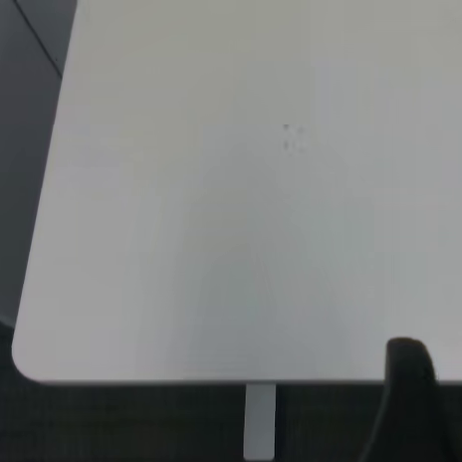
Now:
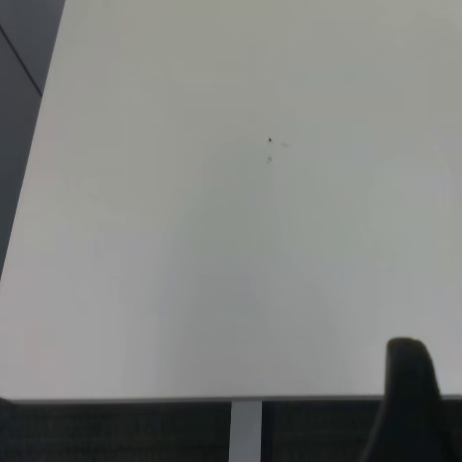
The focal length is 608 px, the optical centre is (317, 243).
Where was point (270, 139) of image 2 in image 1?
[286, 124]
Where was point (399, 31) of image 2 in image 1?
[415, 14]
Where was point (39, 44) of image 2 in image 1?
[55, 22]
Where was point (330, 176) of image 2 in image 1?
[343, 163]
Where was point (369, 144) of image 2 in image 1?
[383, 131]
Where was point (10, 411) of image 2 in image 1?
[31, 384]
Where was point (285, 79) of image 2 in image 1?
[299, 63]
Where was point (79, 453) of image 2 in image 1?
[98, 426]
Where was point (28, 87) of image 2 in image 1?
[45, 65]
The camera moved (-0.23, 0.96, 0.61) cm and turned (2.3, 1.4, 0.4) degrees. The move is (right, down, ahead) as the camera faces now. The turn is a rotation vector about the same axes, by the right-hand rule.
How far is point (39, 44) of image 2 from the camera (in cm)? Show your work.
In image 1: (55, 22)
Lens distortion: small
Corrected for the turn = (55, 22) rotated by (-2.3, -1.4, -0.4) degrees = (39, 49)
Parallax in y = 49 − 44 = 5 px, too small to triangulate
Estimated depth ≈ 120.4 cm
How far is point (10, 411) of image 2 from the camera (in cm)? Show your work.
In image 1: (31, 384)
Lens distortion: small
Corrected for the turn = (31, 384) rotated by (-2.3, -1.4, -0.4) degrees = (11, 414)
Parallax in y = 414 − 411 = 3 px, too small to triangulate
Estimated depth ≈ 127.2 cm
